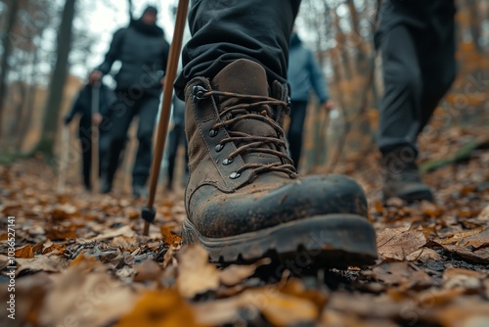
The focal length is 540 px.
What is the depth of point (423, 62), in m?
2.127
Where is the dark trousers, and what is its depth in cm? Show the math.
Position in the image: (414, 76)
Edges: (390, 151), (447, 0)
Size in pixels = √((447 − 390)² + (151 − 0)²) = 161 px
Actual size ≈ 60.5 cm
Distance from the camera = focal length × actual size / size in pixels = 540 × 60.5 / 161 = 202.9 cm
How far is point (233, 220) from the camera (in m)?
1.049
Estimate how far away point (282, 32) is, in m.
1.302
